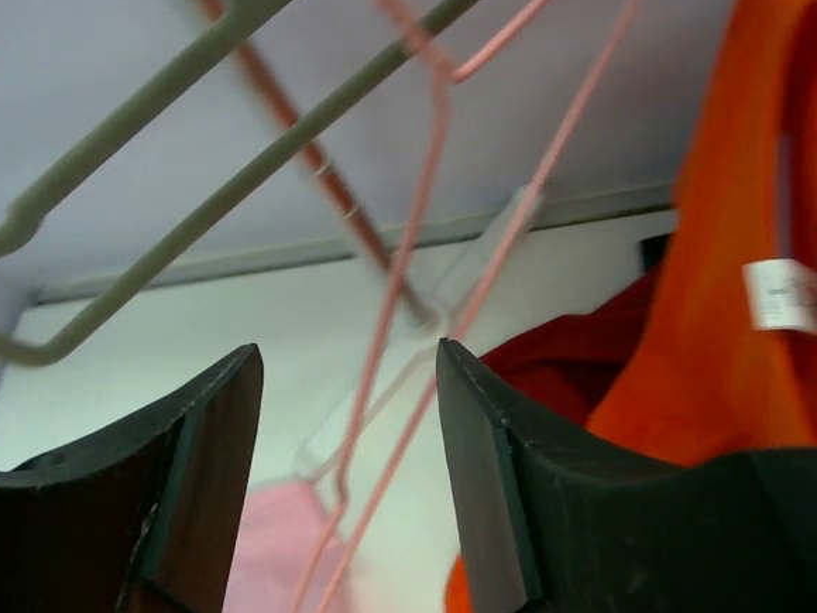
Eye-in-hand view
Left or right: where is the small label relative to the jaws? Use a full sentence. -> The lateral correction needed for the small label is to the right.
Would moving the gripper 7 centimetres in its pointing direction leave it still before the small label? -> no
